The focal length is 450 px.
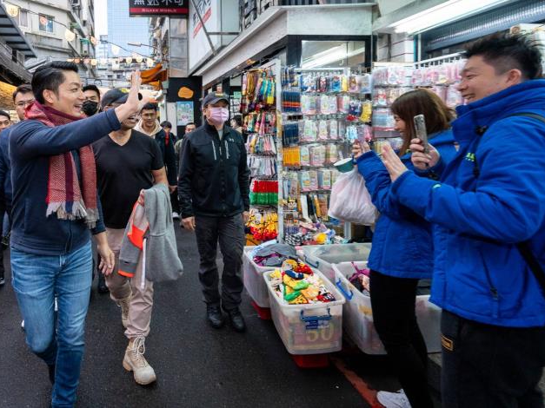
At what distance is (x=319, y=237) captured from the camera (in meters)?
5.97

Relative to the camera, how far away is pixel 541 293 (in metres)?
1.59

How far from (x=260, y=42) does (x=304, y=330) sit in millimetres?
8001

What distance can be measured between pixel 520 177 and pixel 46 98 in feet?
7.69

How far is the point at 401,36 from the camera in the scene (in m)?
7.37

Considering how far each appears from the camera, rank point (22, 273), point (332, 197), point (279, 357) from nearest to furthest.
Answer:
point (22, 273)
point (332, 197)
point (279, 357)

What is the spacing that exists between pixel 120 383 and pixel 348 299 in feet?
6.09

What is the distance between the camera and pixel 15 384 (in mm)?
3336

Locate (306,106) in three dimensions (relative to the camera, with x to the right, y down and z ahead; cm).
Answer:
(46, -132, 614)

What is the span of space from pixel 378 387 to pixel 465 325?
6.12 ft

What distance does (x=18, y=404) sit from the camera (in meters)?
3.07

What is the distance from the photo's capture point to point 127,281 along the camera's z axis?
3865 mm

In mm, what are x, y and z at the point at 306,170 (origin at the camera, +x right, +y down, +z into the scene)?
(473, -468, 6365)

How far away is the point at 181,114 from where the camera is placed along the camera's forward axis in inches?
759

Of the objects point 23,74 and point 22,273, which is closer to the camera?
point 22,273

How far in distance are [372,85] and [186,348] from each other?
14.0ft

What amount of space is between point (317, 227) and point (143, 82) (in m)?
19.4

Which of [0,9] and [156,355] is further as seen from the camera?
[0,9]

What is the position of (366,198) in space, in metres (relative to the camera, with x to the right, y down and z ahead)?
(0.60, -0.04, 2.94)

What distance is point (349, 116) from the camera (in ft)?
20.6

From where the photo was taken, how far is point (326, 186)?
640 centimetres

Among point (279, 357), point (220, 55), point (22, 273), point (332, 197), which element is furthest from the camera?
point (220, 55)

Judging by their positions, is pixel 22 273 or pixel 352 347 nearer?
pixel 22 273
